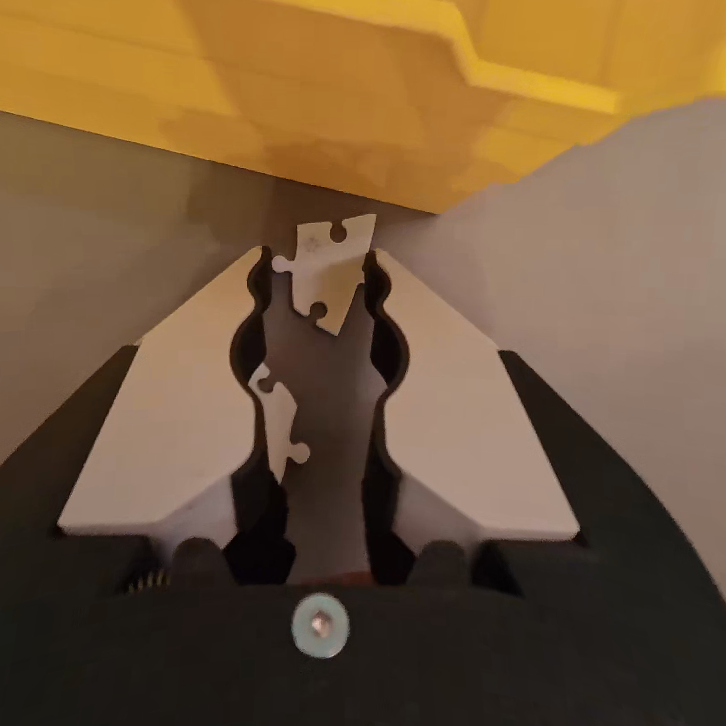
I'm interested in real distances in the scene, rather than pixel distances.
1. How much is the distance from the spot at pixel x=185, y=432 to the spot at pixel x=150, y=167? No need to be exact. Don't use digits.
four inches
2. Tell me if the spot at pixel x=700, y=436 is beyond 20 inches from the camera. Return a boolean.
false
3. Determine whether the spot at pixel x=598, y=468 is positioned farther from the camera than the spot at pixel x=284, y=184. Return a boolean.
false
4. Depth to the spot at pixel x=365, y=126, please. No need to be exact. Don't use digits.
three inches
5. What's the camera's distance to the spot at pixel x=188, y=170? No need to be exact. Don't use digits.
six inches
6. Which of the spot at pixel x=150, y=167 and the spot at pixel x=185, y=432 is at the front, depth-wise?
the spot at pixel x=185, y=432
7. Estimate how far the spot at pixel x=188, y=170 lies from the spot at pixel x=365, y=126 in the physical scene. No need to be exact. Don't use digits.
three inches
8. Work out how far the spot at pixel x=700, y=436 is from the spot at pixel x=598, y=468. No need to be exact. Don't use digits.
five inches
